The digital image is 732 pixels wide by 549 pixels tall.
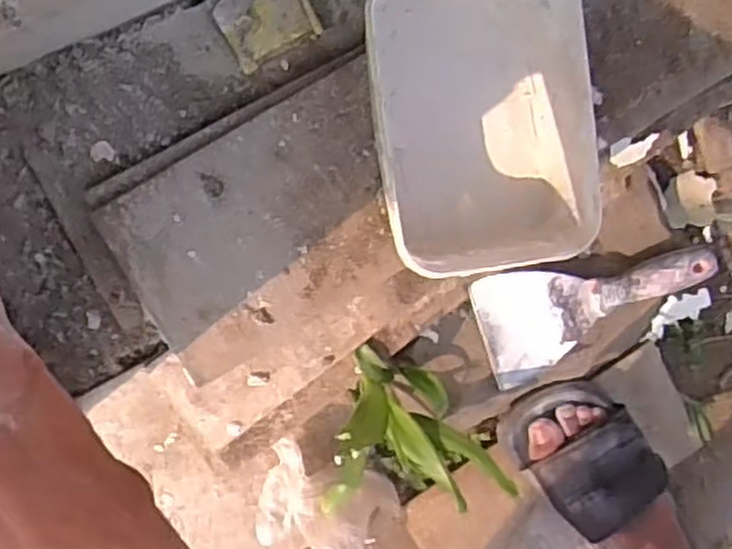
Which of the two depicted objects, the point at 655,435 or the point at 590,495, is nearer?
the point at 590,495

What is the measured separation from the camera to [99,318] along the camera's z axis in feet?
1.995

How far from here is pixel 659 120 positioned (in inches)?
25.06

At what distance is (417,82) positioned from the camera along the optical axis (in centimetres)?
56.9

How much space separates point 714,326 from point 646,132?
246 millimetres

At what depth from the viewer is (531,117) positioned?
0.576 metres

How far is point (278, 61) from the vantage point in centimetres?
57.5

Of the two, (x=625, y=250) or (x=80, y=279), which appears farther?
(x=625, y=250)

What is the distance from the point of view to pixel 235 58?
567 millimetres

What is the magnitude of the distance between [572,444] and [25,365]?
576 millimetres

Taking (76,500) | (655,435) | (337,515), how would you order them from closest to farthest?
1. (76,500)
2. (337,515)
3. (655,435)

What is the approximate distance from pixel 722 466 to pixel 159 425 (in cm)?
56.0

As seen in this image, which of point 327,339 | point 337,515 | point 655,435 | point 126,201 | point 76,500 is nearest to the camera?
point 76,500

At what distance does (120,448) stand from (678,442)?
539 millimetres

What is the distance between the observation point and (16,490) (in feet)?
0.726

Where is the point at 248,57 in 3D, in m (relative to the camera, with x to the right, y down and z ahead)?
(-0.088, -0.162, 0.569)

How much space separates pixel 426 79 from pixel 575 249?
0.549 ft

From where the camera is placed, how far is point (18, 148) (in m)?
0.554

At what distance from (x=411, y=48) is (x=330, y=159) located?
10.1cm

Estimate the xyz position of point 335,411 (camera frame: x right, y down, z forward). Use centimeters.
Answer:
(-2.8, 12.2, 69.0)

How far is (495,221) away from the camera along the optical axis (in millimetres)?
580

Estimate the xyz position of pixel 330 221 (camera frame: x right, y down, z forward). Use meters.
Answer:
(-0.027, -0.039, 0.572)

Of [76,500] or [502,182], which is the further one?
[502,182]
